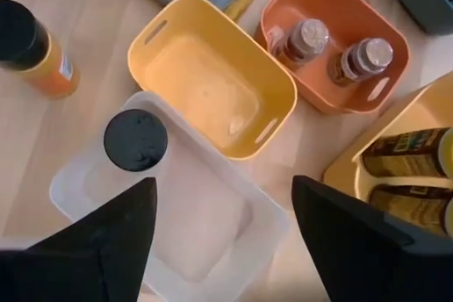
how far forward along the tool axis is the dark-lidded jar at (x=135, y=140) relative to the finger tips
94 millimeters in the pointing direction.
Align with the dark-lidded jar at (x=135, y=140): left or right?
That's left.
